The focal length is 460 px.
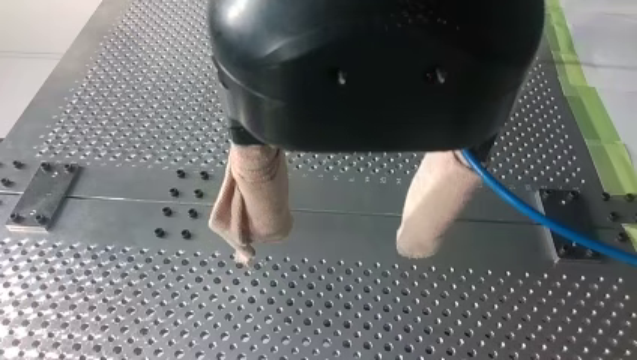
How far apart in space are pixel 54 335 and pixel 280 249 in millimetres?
236

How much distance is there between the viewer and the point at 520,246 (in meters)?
0.52

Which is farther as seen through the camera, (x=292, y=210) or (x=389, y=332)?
(x=292, y=210)

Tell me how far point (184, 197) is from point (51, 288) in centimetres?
16.8

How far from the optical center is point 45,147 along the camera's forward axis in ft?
2.00

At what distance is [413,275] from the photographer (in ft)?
1.62

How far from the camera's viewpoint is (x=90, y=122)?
64.2 cm

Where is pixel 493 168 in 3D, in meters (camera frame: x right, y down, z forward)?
(0.220, -0.033, 0.593)

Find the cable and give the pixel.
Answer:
[543,218]

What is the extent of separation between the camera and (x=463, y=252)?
0.51 metres

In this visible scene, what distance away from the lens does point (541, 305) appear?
47.3 cm

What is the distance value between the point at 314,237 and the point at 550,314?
0.846 feet

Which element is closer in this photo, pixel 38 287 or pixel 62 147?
pixel 38 287

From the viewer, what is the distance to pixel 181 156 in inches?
23.64

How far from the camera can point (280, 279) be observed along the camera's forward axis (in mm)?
488

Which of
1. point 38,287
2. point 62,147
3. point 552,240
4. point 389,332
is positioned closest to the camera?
point 389,332

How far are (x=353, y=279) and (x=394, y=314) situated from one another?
0.06 m

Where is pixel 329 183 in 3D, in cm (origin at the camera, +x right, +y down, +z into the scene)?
(0.8, -1.3, 57.3)
